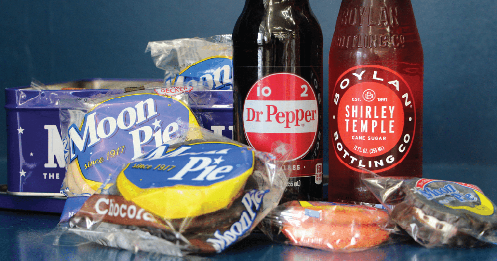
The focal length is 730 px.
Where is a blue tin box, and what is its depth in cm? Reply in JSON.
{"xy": [46, 138], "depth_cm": 55.5}
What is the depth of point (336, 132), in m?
0.51
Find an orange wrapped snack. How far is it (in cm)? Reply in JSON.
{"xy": [329, 226], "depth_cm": 44.7}
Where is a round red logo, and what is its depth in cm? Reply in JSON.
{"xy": [371, 118], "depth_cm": 49.5}
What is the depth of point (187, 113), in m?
0.53
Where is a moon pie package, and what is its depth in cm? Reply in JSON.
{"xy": [182, 197], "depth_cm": 42.7}
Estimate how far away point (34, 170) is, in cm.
55.5
